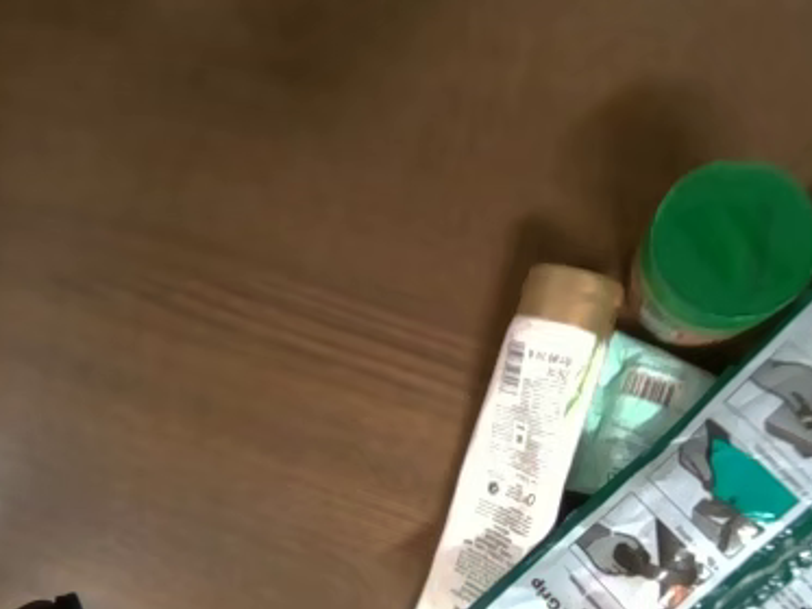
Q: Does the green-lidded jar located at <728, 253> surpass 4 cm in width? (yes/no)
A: yes
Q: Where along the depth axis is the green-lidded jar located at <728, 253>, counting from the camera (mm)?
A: The green-lidded jar located at <728, 253> sits 283 mm from the camera.
